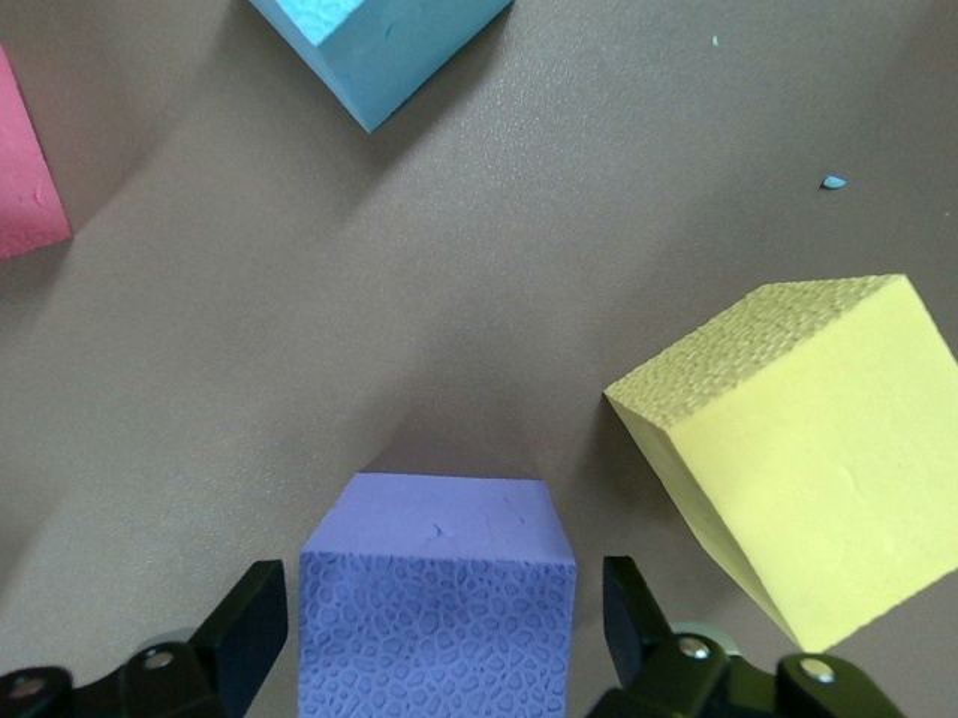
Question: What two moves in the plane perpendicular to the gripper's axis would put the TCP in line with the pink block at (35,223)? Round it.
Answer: Left by 11 cm and up by 10 cm.

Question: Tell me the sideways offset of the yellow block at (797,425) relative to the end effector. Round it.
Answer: Right by 8 cm.

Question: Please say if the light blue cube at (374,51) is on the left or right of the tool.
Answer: Left.

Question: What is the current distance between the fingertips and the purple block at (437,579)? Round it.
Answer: 4 cm.

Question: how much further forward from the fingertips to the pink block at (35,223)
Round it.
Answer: 1 cm.

